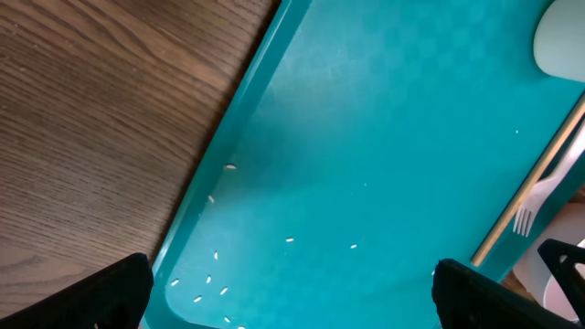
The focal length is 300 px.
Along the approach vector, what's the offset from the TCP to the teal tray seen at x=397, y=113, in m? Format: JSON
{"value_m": 0.133}
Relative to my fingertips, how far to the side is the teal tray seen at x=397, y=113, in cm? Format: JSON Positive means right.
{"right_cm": 7.4}
